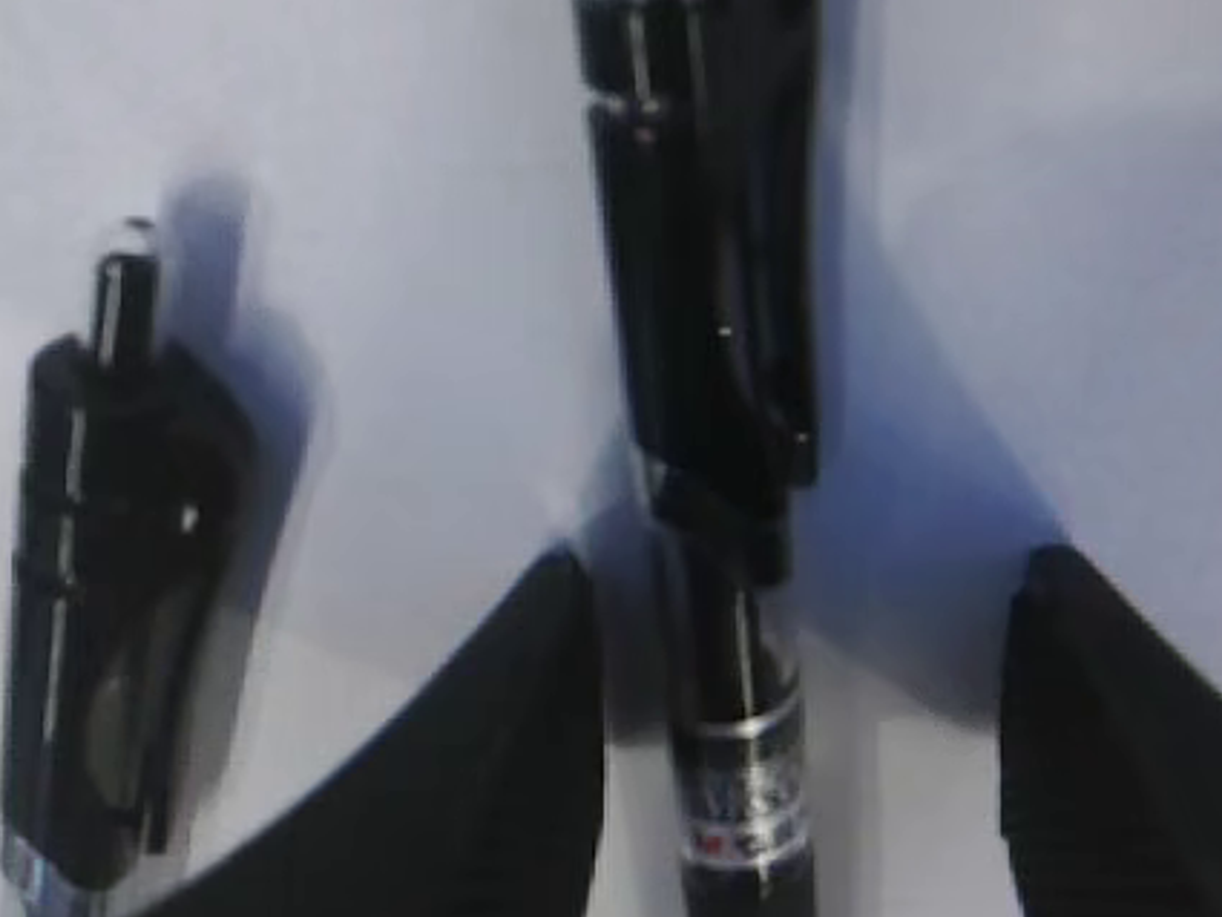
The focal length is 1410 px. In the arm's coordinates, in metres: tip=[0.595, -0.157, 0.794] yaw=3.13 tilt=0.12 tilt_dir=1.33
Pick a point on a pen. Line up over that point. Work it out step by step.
Pen: pixel (714, 326)
Going straight down, the gripper lands at: (791, 595)
Error right in the image ≈ -0.005 m
Error up in the image ≈ 0.033 m
Image right, in the arm's axes = (cos(yaw), sin(yaw)) = (cos(3.13), sin(3.13)) = (-1.000, 0.012)
Image up, in the arm's axes = (-sin(yaw), cos(yaw)) = (-0.012, -1.000)
Move = error right * image right + error up * image up = -0.005 * (-1.000, 0.012) + 0.033 * (-0.012, -1.000) = (0.005, -0.033) m
Target = tip + move = (0.595, -0.157) + (0.005, -0.033) = (0.600, -0.190) m
Distance to move = sqrt(0.005^2 + (-0.033)^2) = 0.033 m
Lined up already (within 0.02 m)? 0.033 >= 0.02, so no
